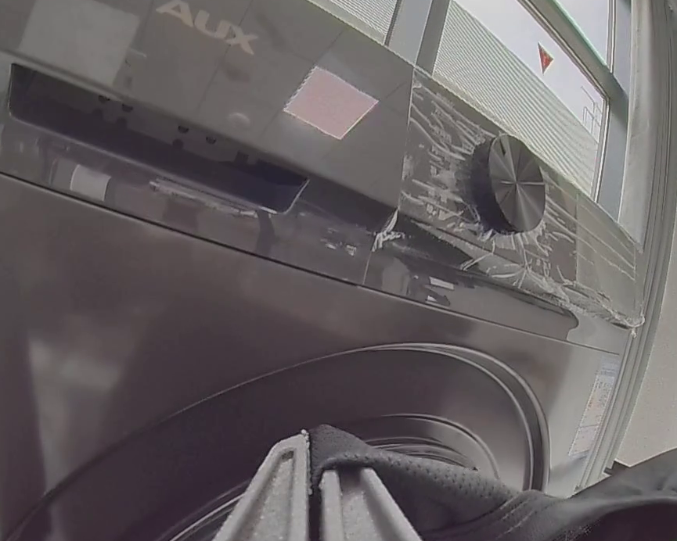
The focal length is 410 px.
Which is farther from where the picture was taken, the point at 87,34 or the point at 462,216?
the point at 462,216

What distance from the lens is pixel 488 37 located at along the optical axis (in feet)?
4.28

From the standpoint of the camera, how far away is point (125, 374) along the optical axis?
0.15 metres

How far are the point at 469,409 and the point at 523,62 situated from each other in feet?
5.32

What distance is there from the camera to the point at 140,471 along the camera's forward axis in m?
0.17

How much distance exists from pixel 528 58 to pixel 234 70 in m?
1.73

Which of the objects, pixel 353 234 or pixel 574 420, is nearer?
pixel 353 234

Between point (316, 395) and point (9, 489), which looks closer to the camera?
point (9, 489)

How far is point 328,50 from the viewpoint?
169 mm

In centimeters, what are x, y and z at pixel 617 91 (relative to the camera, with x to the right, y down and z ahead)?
(152.3, -91.8, 181.4)

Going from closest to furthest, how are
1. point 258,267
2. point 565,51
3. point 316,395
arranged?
point 258,267 → point 316,395 → point 565,51

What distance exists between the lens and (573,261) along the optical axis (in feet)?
0.95

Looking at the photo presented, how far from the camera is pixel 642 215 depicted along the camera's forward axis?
65.15 inches

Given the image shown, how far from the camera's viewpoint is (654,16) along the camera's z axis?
65.58 inches

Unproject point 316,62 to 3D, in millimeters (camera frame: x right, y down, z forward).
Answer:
(-9, -92, 165)

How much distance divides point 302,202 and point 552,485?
0.39m

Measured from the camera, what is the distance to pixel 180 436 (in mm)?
173

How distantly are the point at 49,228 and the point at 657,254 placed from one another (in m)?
2.45

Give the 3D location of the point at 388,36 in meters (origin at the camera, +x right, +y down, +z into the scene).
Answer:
(0.159, -0.694, 1.090)

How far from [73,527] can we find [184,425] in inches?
3.06

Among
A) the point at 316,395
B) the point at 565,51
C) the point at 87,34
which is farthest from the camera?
the point at 565,51

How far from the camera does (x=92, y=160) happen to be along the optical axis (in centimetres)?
12.8

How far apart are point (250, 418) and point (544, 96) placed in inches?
71.87
